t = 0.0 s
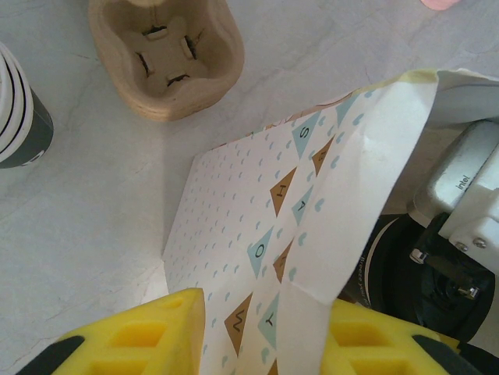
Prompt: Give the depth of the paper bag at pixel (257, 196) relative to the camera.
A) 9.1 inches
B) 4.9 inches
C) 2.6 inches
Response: B) 4.9 inches

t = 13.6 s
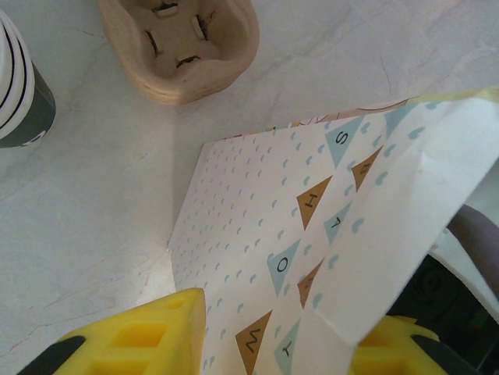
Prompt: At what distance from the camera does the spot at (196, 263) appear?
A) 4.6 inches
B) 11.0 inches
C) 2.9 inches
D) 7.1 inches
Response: D) 7.1 inches

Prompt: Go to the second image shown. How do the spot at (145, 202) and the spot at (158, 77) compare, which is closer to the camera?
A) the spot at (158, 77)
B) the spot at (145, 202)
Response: A) the spot at (158, 77)

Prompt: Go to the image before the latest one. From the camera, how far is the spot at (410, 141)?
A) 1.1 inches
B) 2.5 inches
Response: B) 2.5 inches

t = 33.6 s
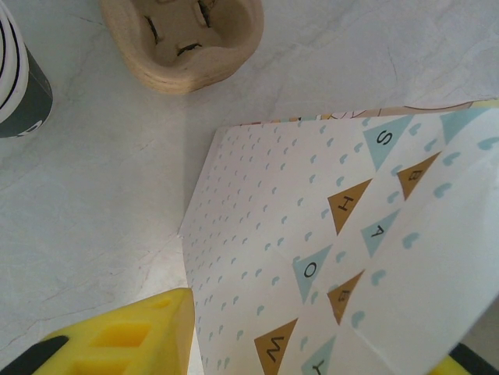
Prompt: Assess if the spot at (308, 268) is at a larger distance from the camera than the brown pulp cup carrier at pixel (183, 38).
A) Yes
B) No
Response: B) No

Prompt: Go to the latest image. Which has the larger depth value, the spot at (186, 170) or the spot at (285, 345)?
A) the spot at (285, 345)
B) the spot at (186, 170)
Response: B) the spot at (186, 170)

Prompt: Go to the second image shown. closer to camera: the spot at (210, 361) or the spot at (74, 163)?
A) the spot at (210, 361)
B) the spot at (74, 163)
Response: A) the spot at (210, 361)

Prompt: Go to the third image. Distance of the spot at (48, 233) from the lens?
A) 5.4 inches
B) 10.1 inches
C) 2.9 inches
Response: B) 10.1 inches

